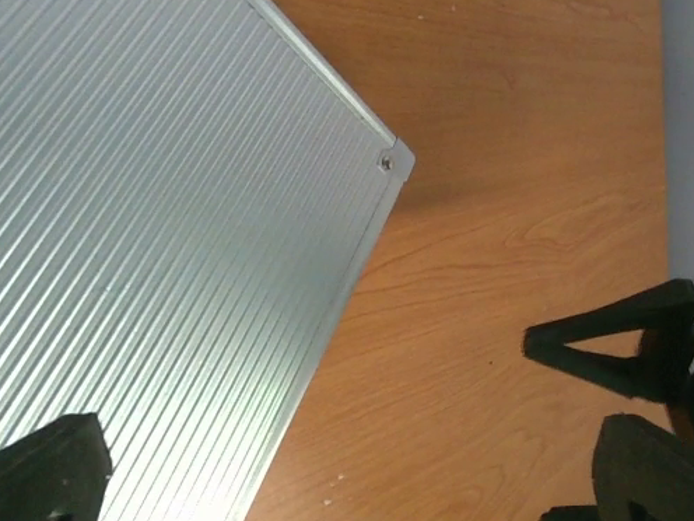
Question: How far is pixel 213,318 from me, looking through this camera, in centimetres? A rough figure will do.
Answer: 20 cm

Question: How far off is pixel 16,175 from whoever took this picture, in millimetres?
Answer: 161 mm

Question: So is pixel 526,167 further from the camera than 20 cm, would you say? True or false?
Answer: True

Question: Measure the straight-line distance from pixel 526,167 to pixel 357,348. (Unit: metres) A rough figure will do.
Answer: 0.21 m

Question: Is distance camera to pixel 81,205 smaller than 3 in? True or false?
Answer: False

